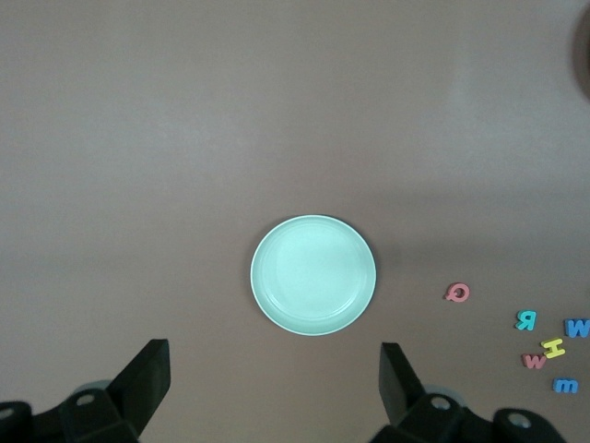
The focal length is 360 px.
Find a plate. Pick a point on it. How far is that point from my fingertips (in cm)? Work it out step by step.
Where the fingertips would meet: at (275, 360), depth ≈ 16.4 cm
Plate: at (312, 271), depth ≈ 58.9 cm
Ahead = object depth - fingertip depth = 58.9 - 16.4 = 42.5 cm
Right of the fingertips ≈ 3.4 cm
Down from the fingertips ≈ 1.4 cm
Distance = sqrt(ahead^2 + right^2 + down^2) = sqrt(42.5^2 + 3.4^2 + 1.4^2) = 42.7 cm
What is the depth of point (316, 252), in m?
0.58
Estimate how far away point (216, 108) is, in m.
0.55
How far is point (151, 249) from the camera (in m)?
0.59
